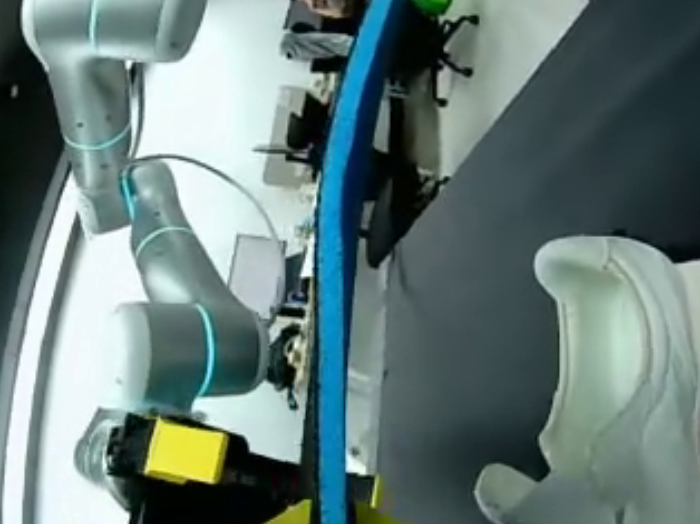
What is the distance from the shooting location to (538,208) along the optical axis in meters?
0.472

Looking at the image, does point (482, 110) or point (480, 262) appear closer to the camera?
point (480, 262)

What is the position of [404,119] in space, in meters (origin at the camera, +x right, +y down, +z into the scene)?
(0.472, -1.243, 3.948)

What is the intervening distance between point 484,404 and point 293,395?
2548 mm

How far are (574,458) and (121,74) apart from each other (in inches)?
21.08

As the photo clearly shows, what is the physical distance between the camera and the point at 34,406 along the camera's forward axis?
2.600 metres

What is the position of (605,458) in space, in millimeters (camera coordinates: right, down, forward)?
(120, 86, 181)

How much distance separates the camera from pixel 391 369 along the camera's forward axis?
0.890 meters

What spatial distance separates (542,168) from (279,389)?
2.744 m

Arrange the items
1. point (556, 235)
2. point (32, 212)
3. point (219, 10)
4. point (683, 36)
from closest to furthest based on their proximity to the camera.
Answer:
point (683, 36)
point (556, 235)
point (32, 212)
point (219, 10)

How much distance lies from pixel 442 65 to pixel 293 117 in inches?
47.21

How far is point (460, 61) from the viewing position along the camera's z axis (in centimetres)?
283.1

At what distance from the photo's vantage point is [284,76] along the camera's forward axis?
3.885 meters

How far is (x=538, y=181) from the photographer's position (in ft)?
1.564

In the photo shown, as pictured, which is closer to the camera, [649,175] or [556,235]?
[649,175]

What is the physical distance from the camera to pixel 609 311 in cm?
23.8

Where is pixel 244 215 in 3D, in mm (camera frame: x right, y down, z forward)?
(-771, -353, 3397)

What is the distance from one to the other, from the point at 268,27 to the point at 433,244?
406.7cm

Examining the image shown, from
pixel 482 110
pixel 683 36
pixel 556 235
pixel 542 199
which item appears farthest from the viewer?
pixel 482 110

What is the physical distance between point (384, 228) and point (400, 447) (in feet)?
5.238

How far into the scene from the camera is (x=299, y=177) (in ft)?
11.499

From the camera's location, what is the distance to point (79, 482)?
8.354 feet
